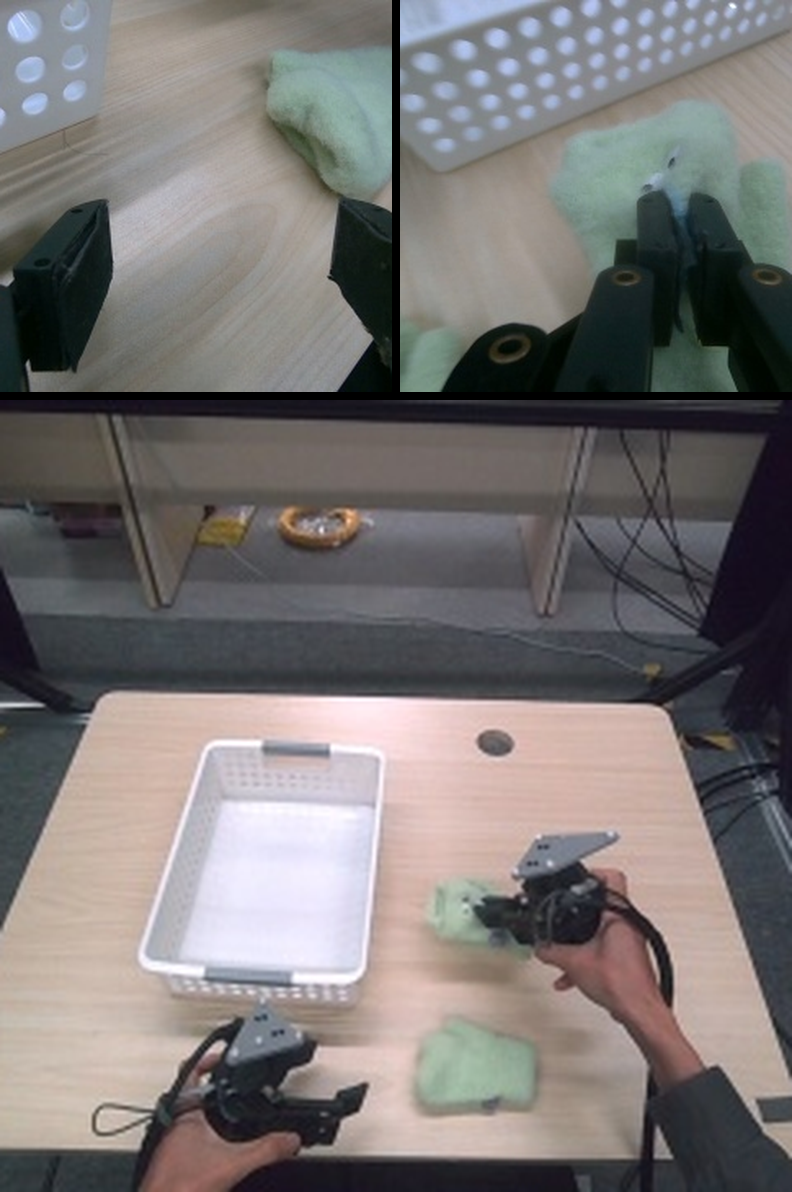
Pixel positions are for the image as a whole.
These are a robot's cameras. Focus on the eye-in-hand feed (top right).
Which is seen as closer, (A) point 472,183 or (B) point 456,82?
(B) point 456,82

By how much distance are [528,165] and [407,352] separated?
105mm

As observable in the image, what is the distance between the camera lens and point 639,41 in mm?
192

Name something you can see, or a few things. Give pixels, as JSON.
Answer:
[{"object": "green cloth", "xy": [663, 164]}]

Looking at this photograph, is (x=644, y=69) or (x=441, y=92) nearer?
(x=441, y=92)

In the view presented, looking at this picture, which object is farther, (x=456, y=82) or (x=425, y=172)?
(x=425, y=172)

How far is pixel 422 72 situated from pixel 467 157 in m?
0.061

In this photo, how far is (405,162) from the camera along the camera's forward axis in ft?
0.727

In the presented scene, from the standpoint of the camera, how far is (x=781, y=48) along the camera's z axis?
0.778 ft

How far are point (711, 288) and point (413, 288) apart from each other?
15.7 centimetres

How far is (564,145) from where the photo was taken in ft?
0.699

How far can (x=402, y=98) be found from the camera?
16.3 cm

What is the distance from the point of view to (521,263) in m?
0.179

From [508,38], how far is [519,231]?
0.299 ft

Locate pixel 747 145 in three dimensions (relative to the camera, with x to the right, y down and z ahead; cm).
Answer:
(8.8, -2.9, 19.8)

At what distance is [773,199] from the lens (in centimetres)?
13.4

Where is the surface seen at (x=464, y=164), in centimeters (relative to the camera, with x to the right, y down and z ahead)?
(-7.4, -1.8, 21.3)

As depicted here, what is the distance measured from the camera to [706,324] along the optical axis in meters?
0.073
